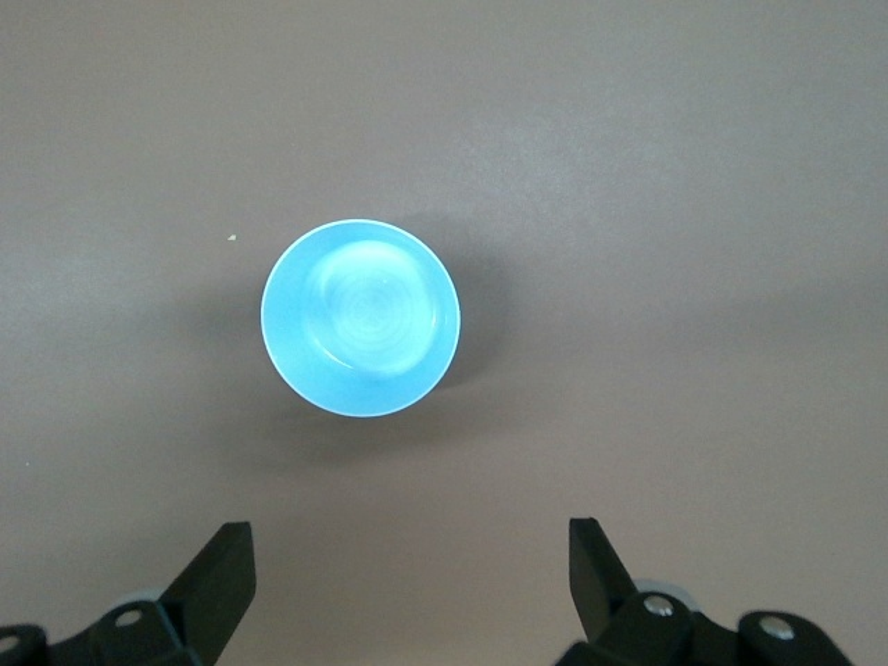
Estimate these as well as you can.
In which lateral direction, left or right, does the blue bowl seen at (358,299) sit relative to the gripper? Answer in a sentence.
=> To bring the tool in line with the blue bowl seen at (358,299), nudge it left.
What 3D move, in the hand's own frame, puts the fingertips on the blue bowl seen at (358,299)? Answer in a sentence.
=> The hand-frame displacement from the fingertips to the blue bowl seen at (358,299) is 0.048 m left, 0.060 m up and 0.211 m forward.
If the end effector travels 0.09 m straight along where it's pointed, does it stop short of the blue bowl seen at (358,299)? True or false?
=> true
